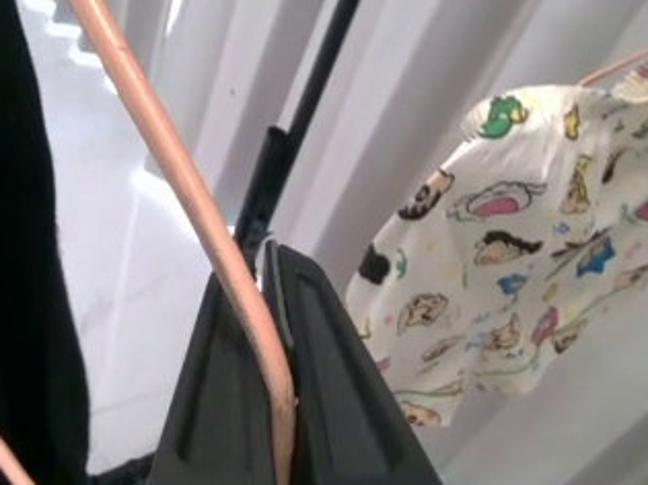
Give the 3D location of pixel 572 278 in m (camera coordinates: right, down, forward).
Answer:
(0.214, 0.033, 0.629)

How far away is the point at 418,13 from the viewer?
1205 mm

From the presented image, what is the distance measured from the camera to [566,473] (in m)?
1.099

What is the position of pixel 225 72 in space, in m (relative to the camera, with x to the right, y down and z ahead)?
(-0.237, -0.401, 1.594)

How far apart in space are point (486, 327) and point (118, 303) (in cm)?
102.0

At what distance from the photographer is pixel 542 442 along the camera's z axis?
111.7cm

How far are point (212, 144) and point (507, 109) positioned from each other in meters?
1.248

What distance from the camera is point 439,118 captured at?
126.2cm

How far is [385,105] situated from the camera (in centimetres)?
130.2

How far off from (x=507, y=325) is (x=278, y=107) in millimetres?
933

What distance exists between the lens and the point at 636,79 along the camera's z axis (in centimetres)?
52.8

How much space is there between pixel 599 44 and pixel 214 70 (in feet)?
2.890

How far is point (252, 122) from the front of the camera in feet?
5.110

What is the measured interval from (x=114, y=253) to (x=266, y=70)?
56.4cm

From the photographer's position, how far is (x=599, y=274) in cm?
63.1

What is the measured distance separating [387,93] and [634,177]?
0.761 m

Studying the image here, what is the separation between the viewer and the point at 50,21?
2.228 metres

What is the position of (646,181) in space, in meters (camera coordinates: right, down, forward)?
(0.251, -0.046, 0.583)
